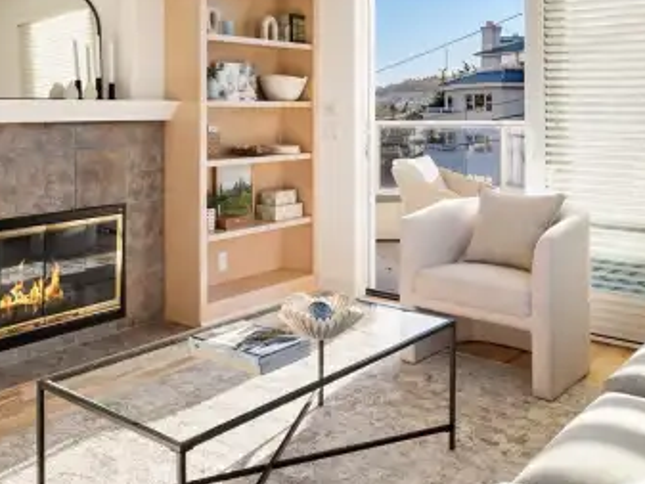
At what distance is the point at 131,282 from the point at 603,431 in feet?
9.87

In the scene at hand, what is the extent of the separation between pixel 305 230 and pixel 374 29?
4.64ft

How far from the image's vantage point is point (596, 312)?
13.7ft

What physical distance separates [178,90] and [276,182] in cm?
112

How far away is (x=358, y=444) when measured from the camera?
9.19 ft

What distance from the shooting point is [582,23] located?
4.02 metres

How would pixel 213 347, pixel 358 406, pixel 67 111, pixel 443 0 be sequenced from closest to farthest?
1. pixel 213 347
2. pixel 358 406
3. pixel 67 111
4. pixel 443 0

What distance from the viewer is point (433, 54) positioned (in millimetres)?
4875

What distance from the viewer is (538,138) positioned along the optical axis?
424 centimetres

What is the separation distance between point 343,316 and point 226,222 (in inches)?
83.8

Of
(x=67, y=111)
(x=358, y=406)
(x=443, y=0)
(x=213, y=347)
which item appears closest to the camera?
(x=213, y=347)

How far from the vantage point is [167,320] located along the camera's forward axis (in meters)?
4.54

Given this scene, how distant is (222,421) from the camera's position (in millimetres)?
1931

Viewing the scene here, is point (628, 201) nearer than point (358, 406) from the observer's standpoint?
No

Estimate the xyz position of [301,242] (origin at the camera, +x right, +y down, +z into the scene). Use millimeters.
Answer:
(-143, -5, 5300)

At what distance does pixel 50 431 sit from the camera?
2962 mm

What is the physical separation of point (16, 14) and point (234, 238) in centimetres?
190

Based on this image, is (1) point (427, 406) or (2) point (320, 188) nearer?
(1) point (427, 406)

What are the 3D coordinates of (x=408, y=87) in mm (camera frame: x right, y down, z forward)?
(559, -1007, 4953)

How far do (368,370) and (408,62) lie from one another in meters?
2.23

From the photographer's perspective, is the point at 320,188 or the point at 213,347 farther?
the point at 320,188

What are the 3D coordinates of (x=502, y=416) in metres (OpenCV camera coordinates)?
(0.72, 0.69, 3.16)

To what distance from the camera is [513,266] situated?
12.0ft
